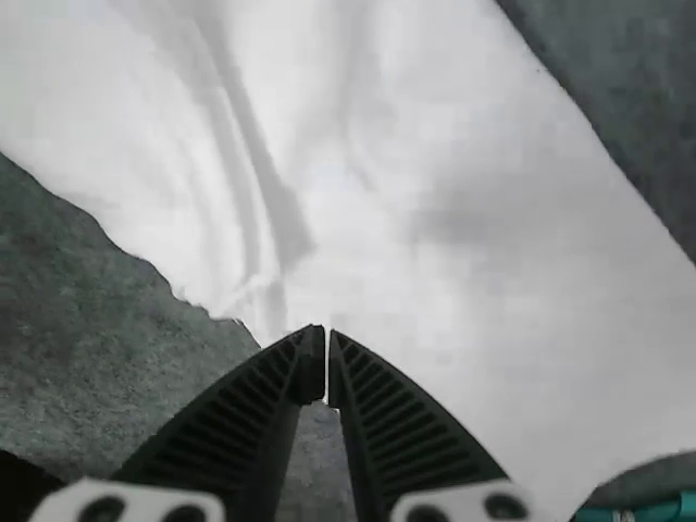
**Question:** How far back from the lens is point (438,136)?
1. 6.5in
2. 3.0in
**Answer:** 1.

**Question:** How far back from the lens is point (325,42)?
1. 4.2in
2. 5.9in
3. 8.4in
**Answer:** 2.

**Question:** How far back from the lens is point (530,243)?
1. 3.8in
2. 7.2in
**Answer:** 2.

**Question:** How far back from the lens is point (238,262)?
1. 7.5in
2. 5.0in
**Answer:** 1.

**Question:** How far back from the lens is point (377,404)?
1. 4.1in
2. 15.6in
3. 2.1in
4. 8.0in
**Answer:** 1.

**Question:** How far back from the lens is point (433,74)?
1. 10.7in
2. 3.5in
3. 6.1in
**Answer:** 3.

